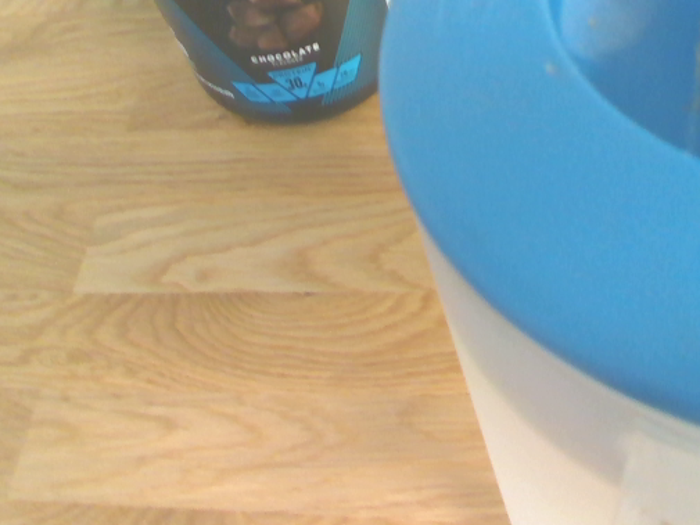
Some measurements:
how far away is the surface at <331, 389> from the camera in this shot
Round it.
I'd say 16 inches.
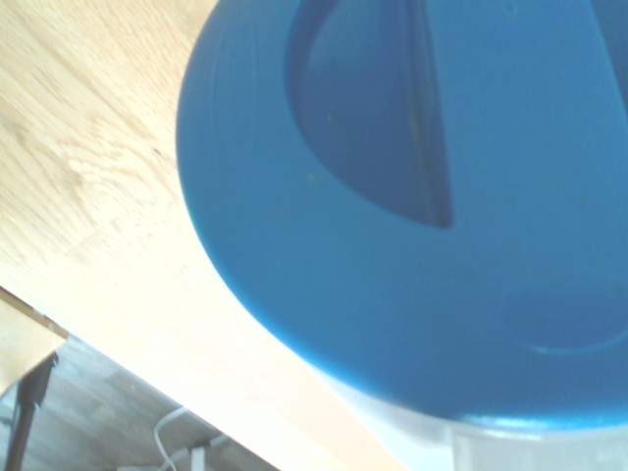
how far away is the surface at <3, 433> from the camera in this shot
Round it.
I'd say 59 inches.
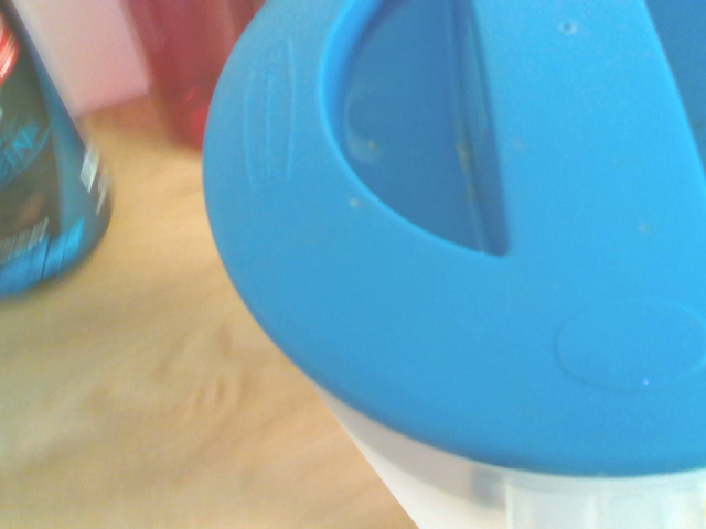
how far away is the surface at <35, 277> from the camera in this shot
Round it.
I'd say 17 inches.
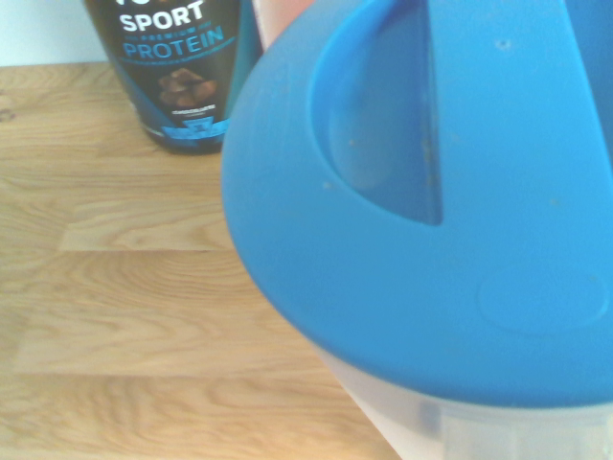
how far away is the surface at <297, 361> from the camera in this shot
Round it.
I'd say 17 inches.
